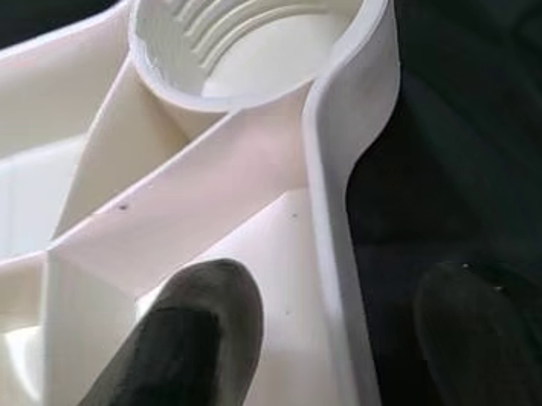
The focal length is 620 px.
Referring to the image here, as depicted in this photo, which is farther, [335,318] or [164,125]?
[164,125]

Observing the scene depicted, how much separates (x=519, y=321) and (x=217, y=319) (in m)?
0.035

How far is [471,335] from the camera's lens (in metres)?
0.077

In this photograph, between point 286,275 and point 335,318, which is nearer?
point 335,318

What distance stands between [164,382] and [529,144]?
0.098 m

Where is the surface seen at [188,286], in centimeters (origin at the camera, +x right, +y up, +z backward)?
(-1.1, -1.1, -8.5)

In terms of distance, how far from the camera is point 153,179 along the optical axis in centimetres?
12.7

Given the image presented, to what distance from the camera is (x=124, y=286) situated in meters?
0.140

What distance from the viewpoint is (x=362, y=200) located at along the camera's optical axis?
134 mm

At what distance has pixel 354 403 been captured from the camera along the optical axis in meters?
0.090

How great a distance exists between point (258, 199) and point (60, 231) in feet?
0.143

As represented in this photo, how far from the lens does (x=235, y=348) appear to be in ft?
0.257

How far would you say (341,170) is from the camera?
0.132m

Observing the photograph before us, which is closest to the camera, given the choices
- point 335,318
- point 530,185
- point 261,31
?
point 335,318

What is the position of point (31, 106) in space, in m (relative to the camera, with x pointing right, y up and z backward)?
(-0.065, 0.026, -0.171)

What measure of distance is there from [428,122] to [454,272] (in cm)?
5.8

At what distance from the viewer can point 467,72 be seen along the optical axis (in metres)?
0.140

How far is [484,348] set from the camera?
73mm

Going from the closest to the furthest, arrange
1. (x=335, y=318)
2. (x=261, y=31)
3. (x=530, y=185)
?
(x=335, y=318) < (x=530, y=185) < (x=261, y=31)

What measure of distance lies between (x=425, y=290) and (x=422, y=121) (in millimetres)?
54

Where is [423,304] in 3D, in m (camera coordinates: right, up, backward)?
(0.023, -0.016, -0.095)

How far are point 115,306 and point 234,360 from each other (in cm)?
6.7
